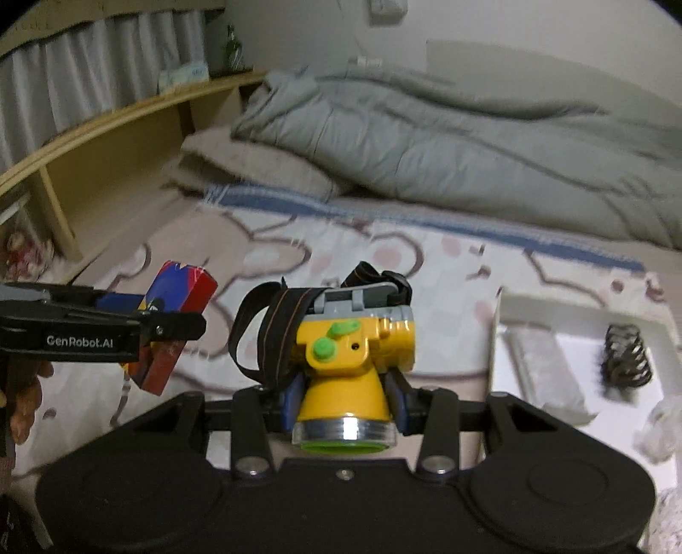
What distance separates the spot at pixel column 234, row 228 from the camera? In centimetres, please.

Depth: 58.7 centimetres.

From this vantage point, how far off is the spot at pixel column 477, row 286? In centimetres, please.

It's 41.6 centimetres away.

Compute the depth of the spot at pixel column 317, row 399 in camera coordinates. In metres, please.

It's about 0.114 metres away.

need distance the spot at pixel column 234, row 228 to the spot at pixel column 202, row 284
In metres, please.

Somewhere around 0.438 metres.

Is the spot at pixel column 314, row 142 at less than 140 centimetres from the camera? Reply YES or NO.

YES

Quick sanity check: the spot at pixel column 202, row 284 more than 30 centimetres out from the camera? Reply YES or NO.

NO

